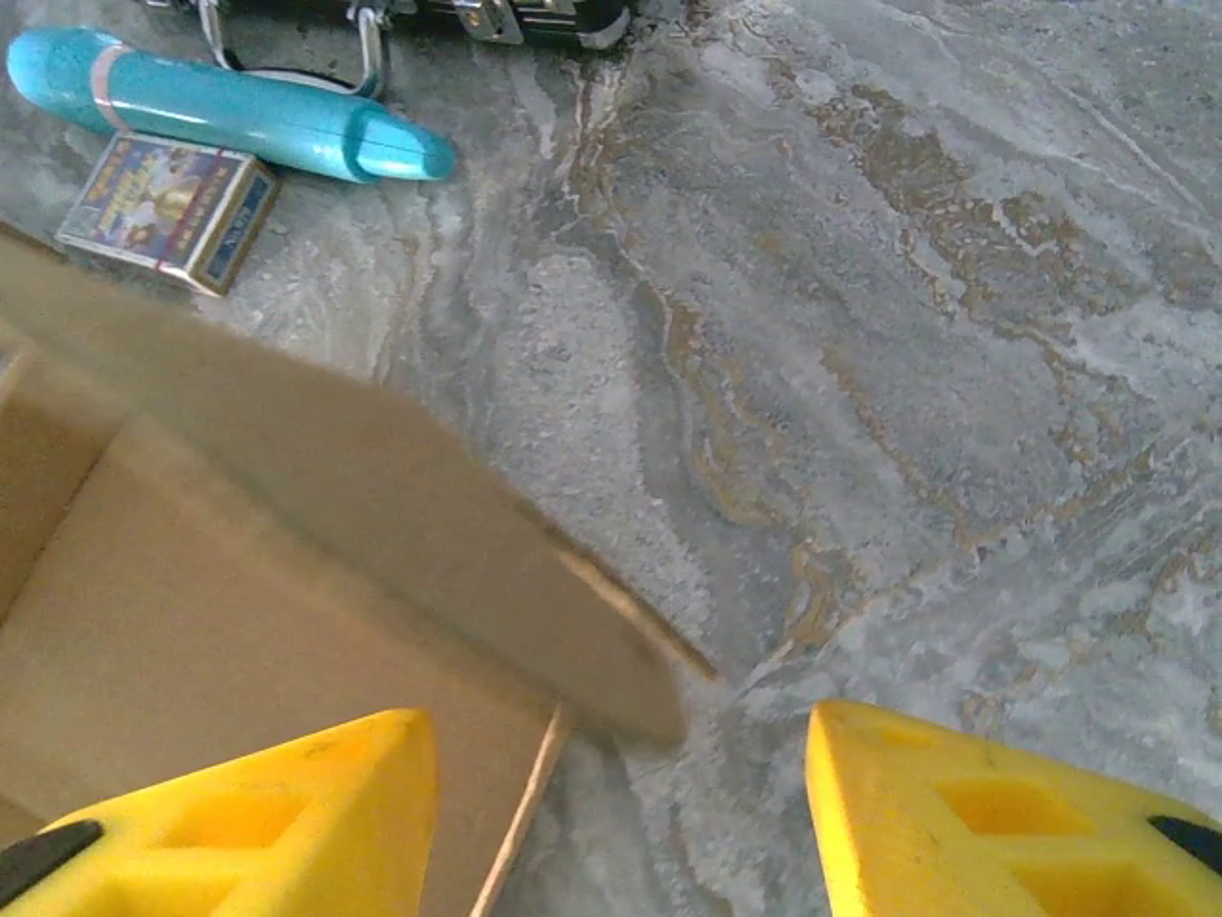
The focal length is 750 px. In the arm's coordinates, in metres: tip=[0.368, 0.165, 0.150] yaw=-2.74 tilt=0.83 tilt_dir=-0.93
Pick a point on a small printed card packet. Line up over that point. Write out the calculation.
Small printed card packet: pixel (167, 209)
Going straight down, the gripper lands at: (737, 735)
Offset right in the picture ~ -0.223 m
Offset up in the picture ~ 0.215 m
Picture right, in the arm's axes = (cos(yaw), sin(yaw)) = (cos(-2.74), sin(-2.74)) = (-0.920, -0.391)
Picture up, in the arm's axes = (-sin(yaw), cos(yaw)) = (0.391, -0.920)
Move = offset right * picture right + offset up * picture up = -0.223 * (-0.920, -0.391) + 0.215 * (0.391, -0.920) = (0.289, -0.111) m
Goal = tip + move = (0.368, 0.165) + (0.289, -0.111) = (0.657, 0.054) m
Length of the move = sqrt(0.289**2 + (-0.111)**2) = 0.310 m
Lined up to begin with (within 0.02 m)? 0.310 >= 0.02, so no
